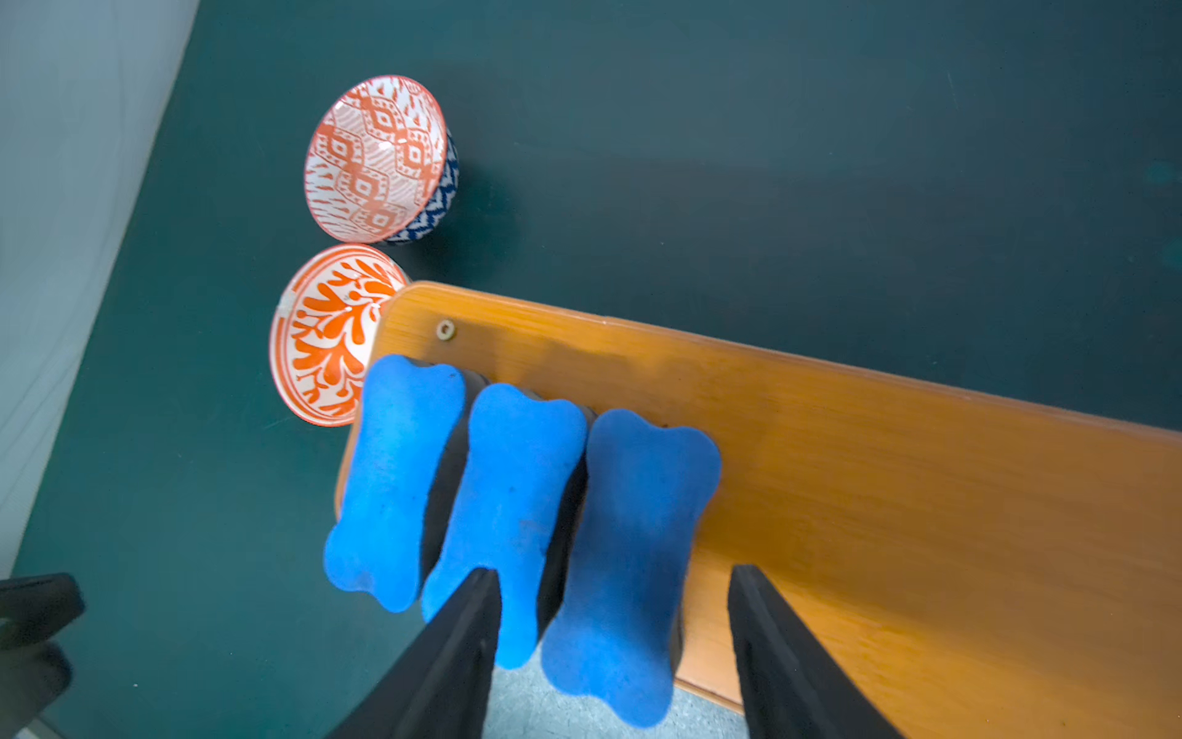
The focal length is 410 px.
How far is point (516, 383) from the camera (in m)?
0.15
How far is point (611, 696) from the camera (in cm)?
10.1
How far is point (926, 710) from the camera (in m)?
0.11
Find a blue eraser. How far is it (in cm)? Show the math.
Location: (633, 544)
Opposite edges: (571, 555), (685, 581)
Apparent size = √((685 − 571)² + (581 − 555)²) = 117 px
Actual size ≈ 2.9 cm
Depth = focal length × actual size ÷ apparent size = 410 × 2.9 ÷ 117 = 10.2 cm
